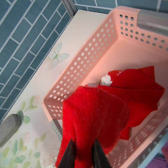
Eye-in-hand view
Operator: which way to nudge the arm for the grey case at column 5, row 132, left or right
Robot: From what I can see, left.
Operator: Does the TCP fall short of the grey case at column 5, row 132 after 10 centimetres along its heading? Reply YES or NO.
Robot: YES
